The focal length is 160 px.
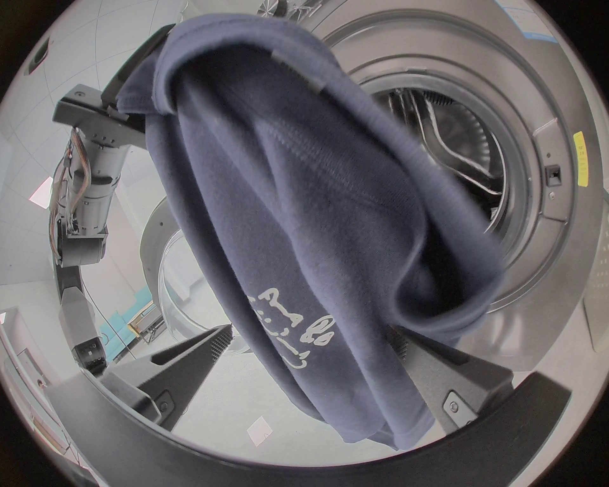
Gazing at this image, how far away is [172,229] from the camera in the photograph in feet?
0.962

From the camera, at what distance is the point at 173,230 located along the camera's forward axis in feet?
0.966
